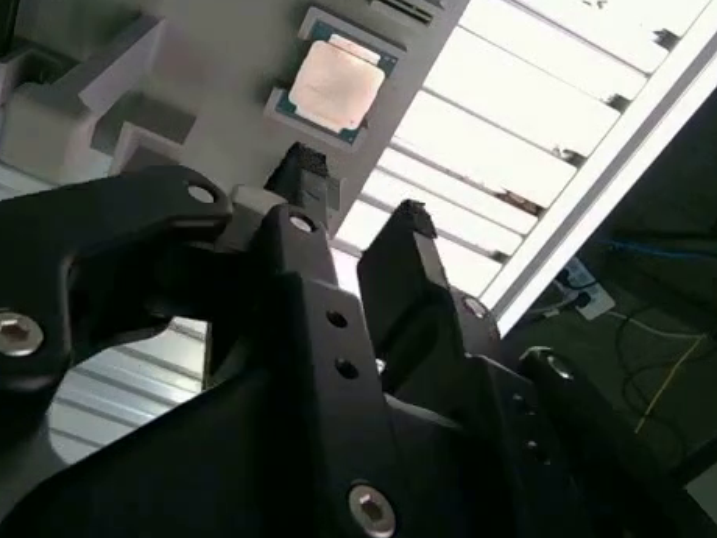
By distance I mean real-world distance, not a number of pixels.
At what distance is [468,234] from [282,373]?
1.095 feet

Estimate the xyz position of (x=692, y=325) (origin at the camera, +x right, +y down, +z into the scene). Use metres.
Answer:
(0.739, 0.123, 1.427)

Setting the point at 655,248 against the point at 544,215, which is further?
the point at 655,248

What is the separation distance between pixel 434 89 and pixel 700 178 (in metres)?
1.073

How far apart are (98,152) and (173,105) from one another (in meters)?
0.060

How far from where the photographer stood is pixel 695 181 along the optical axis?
122.6cm

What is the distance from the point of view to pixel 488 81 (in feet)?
1.133

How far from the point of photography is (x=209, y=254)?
10.5 centimetres

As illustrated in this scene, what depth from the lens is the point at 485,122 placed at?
1.180 feet

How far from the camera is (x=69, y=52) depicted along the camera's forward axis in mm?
322

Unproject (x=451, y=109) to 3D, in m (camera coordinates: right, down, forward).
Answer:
(0.053, -0.091, 0.354)

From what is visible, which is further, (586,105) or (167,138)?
(586,105)

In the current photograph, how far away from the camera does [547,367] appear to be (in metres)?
0.120

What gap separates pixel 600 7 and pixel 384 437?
321 mm

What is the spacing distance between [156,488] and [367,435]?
0.024 metres

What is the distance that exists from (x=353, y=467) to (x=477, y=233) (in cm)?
34.7

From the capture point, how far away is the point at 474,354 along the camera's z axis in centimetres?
11.2

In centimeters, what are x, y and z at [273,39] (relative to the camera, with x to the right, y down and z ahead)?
(-4.5, -12.3, 32.2)

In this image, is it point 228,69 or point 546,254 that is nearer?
point 228,69

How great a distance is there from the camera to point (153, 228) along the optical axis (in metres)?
0.097

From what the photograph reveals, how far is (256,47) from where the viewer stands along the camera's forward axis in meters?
0.324

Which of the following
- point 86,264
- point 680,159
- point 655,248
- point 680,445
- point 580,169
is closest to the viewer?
point 86,264

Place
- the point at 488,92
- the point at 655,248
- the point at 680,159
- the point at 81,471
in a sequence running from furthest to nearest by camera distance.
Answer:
the point at 655,248 > the point at 680,159 > the point at 488,92 > the point at 81,471
